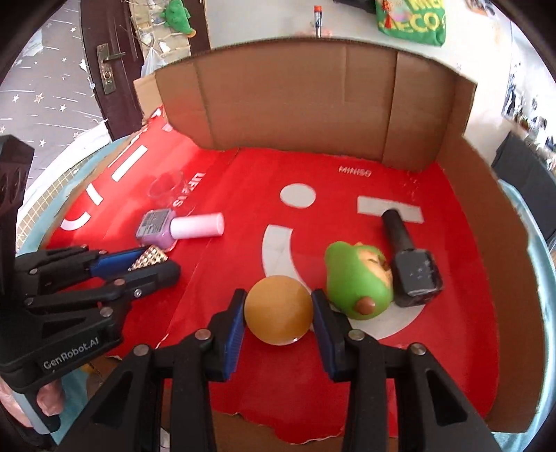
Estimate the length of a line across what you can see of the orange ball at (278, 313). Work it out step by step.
Real size ≈ 3.7 cm
Opposite edges: (278, 275), (278, 345)
Size in the image = 345 - 275 = 70 px
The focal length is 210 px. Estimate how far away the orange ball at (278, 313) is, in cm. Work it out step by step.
Depth = focal length * real size / size in the image = 210 * 3.7 / 70 = 11.1 cm
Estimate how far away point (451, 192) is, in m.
0.151
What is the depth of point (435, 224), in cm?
15.7
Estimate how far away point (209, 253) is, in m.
0.155
